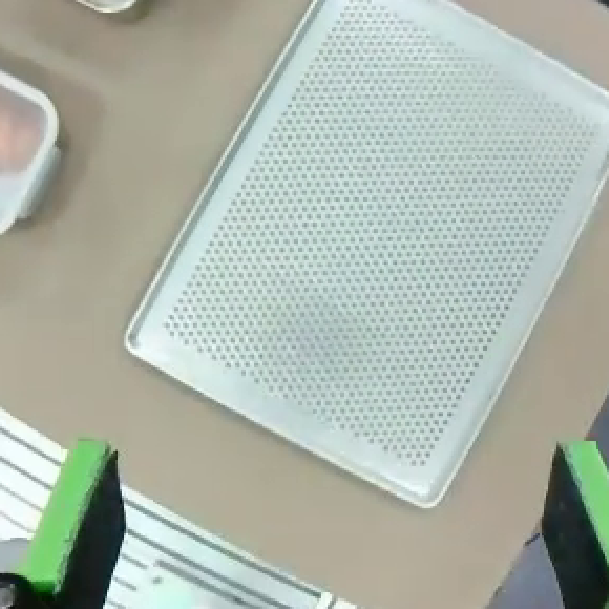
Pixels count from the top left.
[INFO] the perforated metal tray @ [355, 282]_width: 12.1 inches
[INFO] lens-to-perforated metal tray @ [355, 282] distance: 25.6 inches
